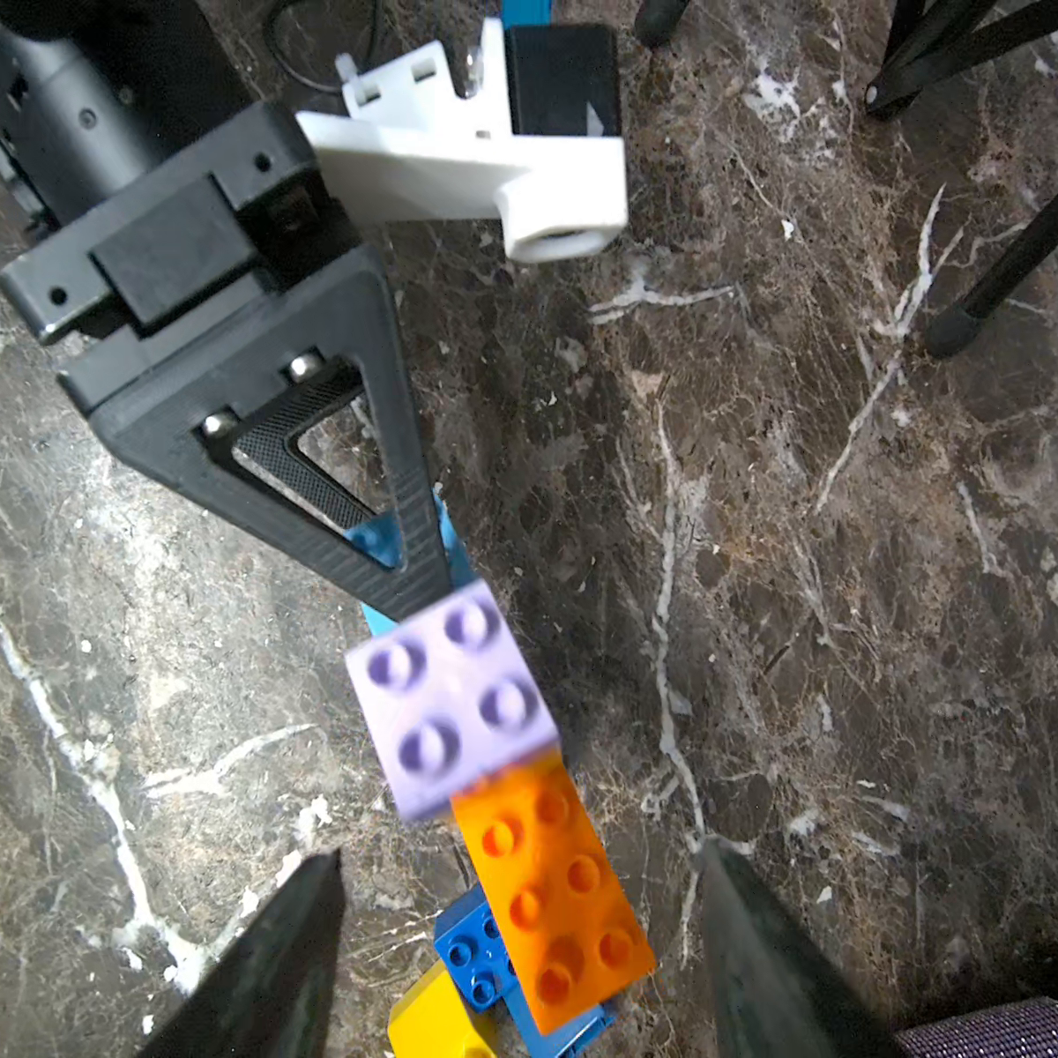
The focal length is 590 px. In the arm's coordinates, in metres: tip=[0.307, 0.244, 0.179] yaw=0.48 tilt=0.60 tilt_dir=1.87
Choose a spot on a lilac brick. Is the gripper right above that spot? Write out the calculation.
Lilac brick: at (445, 689)
Where the gripper would land: (490, 796)
Error right in the picture: about -0.011 m
Error up in the picture: about 0.024 m
Picture right, in the arm's axes = (cos(yaw), sin(yaw)) = (cos(0.48), sin(0.48)) = (0.887, 0.462)
Picture up, in the arm's axes = (-sin(yaw), cos(yaw)) = (-0.462, 0.887)
Move = error right * picture right + error up * picture up = -0.011 * (0.887, 0.462) + 0.024 * (-0.462, 0.887) = (-0.021, 0.016) m
Target = tip + move = (0.307, 0.244) + (-0.021, 0.016) = (0.286, 0.260) m
Distance to move = sqrt((-0.021)^2 + 0.016^2) = 0.026 m
Lined up (within 0.02 m)? 0.026 >= 0.02, so no
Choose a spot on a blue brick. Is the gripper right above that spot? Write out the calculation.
Blue brick: at (469, 945)
Where the gripper would land: (490, 796)
Error right in the picture: about 0.001 m
Error up in the picture: about -0.080 m
Picture right, in the arm's axes = (cos(yaw), sin(yaw)) = (cos(0.48), sin(0.48)) = (0.887, 0.462)
Picture up, in the arm's axes = (-sin(yaw), cos(yaw)) = (-0.462, 0.887)
Move = error right * picture right + error up * picture up = 0.001 * (0.887, 0.462) + (-0.080) * (-0.462, 0.887) = (0.038, -0.070) m
Target = tip + move = (0.307, 0.244) + (0.038, -0.070) = (0.345, 0.174) m
Distance to move = sqrt(0.038^2 + (-0.070)^2) = 0.080 m
Lined up (within 0.02 m)? 0.080 >= 0.02, so no
